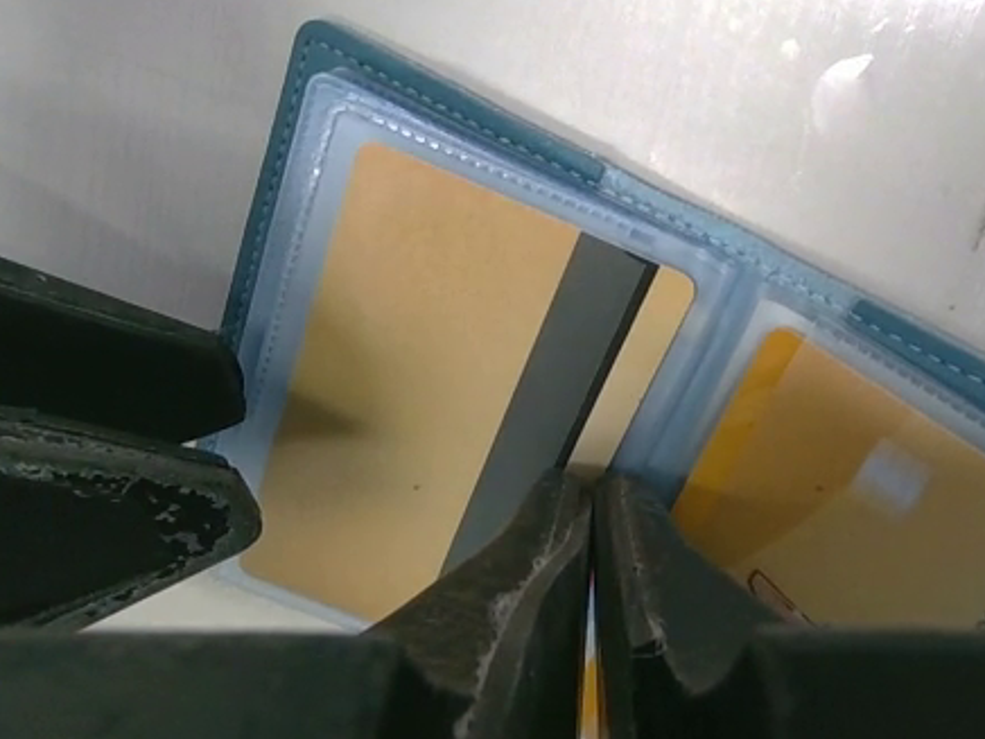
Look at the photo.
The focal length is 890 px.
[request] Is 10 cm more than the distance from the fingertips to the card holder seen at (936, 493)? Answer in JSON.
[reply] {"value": true}
